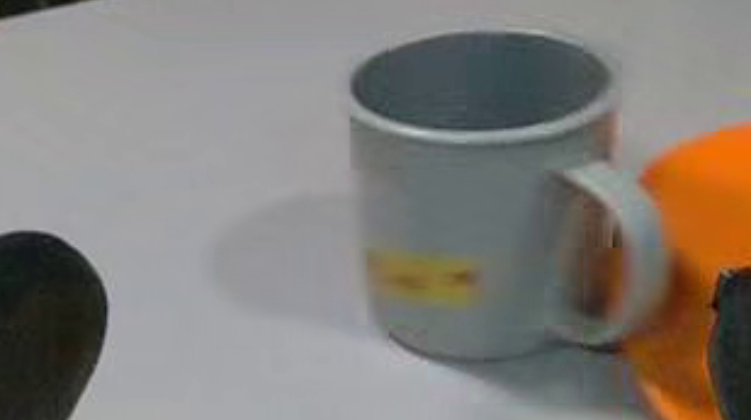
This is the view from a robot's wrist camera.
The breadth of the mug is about 79 mm.
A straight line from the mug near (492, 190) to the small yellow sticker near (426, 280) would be 39 mm long.
